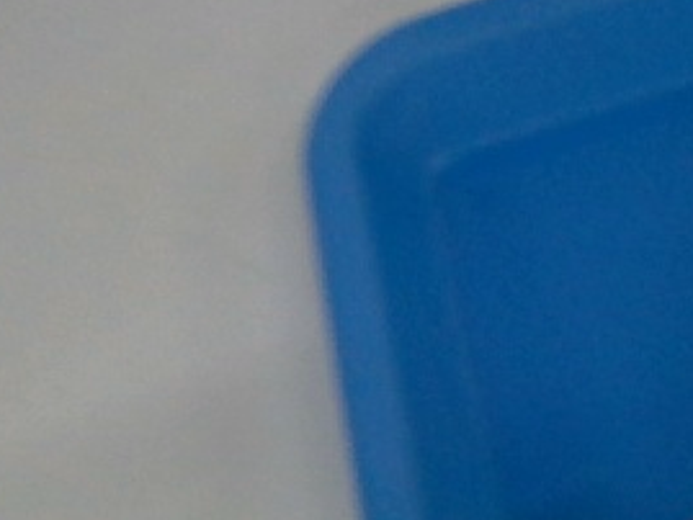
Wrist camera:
How far is it from the spot at pixel 181,377 over to the spot at pixel 619,65 (inches)? Just the number.

5.4

Distance from the spot at pixel 202,101 to the spot at pixel 279,124 (inches)? Just the number.

1.1

Calculate the distance from the spot at pixel 423,245 to the spot at pixel 614,320. Answer in inches. Just the number.

2.0

How far does the camera sit from the spot at pixel 181,377 (inches)? Just the number.

10.7

Camera-to-spot at pixel 202,101 range (inches)? Just the number.

12.4

What is the depth value of the spot at pixel 423,245 (inches)? Just the number.

10.1

From the viewpoint of this shot, is the spot at pixel 614,320 under 4 inches away?

No

depth from camera for the spot at pixel 279,124
Answer in inches. Just the number.

11.8

